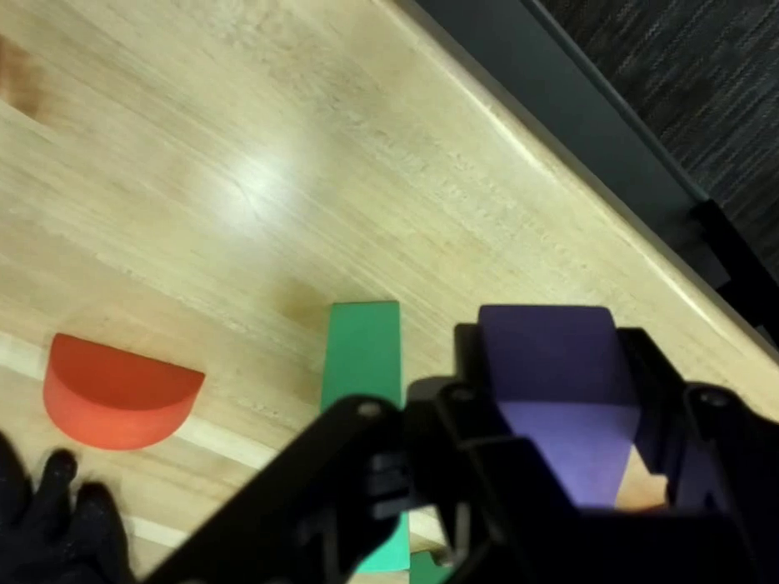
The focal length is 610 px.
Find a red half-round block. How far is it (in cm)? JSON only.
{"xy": [122, 401], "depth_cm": 32.0}
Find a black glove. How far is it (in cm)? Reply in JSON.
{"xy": [19, 516], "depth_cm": 40.7}
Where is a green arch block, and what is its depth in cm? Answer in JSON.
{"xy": [363, 354], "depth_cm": 29.8}
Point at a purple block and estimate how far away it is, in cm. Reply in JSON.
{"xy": [568, 441], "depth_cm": 15.1}
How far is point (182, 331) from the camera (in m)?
0.334
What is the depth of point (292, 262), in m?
0.307
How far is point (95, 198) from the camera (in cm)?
27.8
